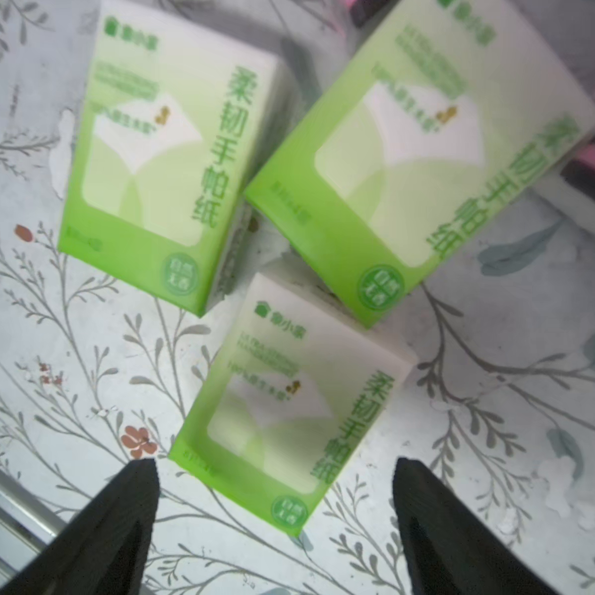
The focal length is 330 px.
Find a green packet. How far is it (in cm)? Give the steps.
Position in the image: (454, 108)
Edges: (347, 66), (488, 219)
Apparent span = √((488 - 347)² + (219 - 66)²) = 208 px
Real span ≈ 5.1 cm
Depth = focal length × real span / apparent span = 330 × 5.1 / 208 = 8.1 cm
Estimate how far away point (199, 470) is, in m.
0.115
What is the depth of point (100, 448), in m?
0.156
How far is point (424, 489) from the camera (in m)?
0.084
